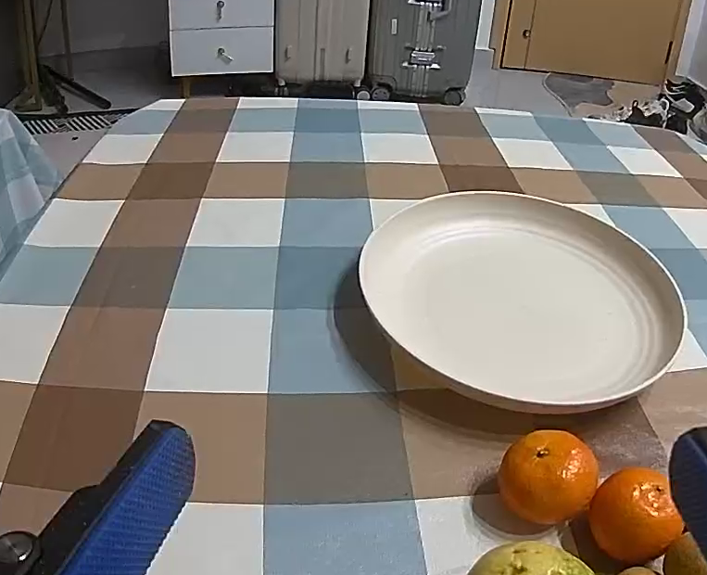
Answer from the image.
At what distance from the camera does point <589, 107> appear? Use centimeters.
about 228 centimetres
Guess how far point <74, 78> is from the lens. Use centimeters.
about 219 centimetres
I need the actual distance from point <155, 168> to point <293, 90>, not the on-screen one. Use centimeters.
about 151 centimetres
